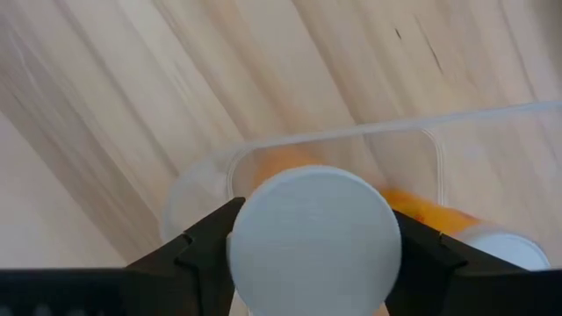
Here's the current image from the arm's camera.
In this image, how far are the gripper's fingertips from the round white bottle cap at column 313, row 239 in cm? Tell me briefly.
Roughly 3.5 centimeters.
